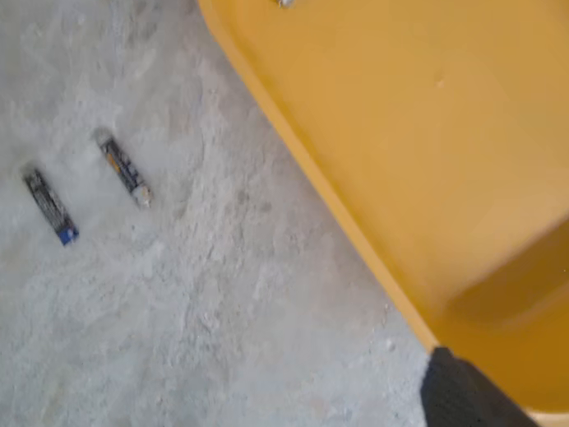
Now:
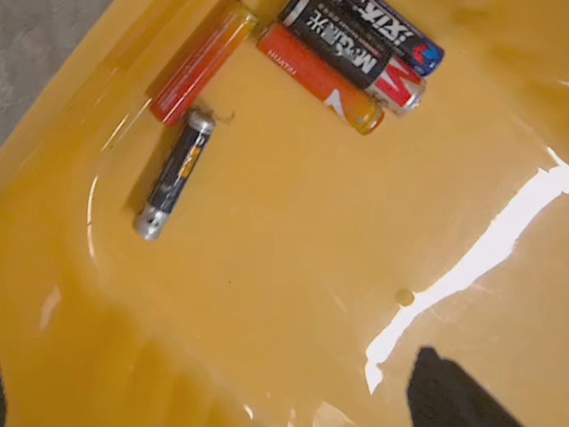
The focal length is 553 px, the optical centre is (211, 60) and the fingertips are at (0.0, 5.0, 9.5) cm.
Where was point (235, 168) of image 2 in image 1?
out of view
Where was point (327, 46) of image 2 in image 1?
out of view
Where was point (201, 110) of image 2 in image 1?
out of view
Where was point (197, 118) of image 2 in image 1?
out of view
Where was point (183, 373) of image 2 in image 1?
[287, 103]
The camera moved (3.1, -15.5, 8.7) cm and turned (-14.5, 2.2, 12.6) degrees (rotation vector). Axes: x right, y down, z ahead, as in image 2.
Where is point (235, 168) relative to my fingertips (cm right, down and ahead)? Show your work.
In image 1: out of view, so can't triangulate
Estimated depth ≈ 17.8 cm
Right of the camera ≈ 0.8 cm
Down from the camera ≈ 3.3 cm
From the fingertips = (right, down, depth) − fingertips = (0.8, 3.3, 17.8) − (0.0, 5.0, 9.5) = (0.8, -1.7, 8.3) cm
Is that point where the fingertips would close? no
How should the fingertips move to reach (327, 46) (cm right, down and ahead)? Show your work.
In image 1: out of view, so can't triangulate
Estimated depth ≈ 16.3 cm
Right of the camera = (x − centre x) × depth ÷ focal length = (327 − 211) × 16.3 ÷ 553 = 3.4 cm
Down from the camera = (y − centre y) × depth ÷ focal length = (46 − 60) × 16.3 ÷ 553 = -0.4 cm
From the fingertips = (right, down, depth) − fingertips = (3.4, -0.4, 16.3) − (0.0, 5.0, 9.5) = (3.4, -5.4, 6.8) cm
Is that point where the fingertips would close? no
